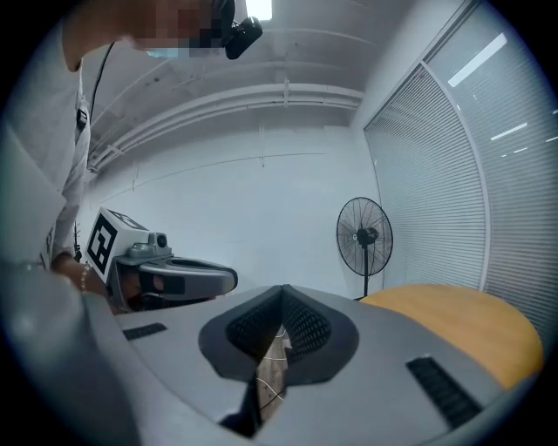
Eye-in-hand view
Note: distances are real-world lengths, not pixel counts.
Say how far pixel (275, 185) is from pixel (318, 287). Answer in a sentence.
Pixel (275, 185) and pixel (318, 287) are 1.47 meters apart.
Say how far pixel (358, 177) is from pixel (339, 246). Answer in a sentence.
Pixel (358, 177) and pixel (339, 246) are 1.02 meters apart.
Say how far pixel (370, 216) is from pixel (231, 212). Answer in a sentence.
Pixel (370, 216) and pixel (231, 212) are 1.63 meters apart.
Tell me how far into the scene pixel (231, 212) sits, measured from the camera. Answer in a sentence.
Pixel (231, 212) lies at roughly 1.68 meters from the camera.
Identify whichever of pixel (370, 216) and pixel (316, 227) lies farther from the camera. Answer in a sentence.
Between pixel (370, 216) and pixel (316, 227), the more distant from the lens is pixel (316, 227).
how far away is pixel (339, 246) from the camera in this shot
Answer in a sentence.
The distance from the camera to pixel (339, 246) is 1.49 meters.
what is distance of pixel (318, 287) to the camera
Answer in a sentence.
Pixel (318, 287) is at a depth of 1.66 meters.
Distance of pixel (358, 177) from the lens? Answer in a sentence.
Along the camera's viewing axis, pixel (358, 177) is 1.65 meters out.
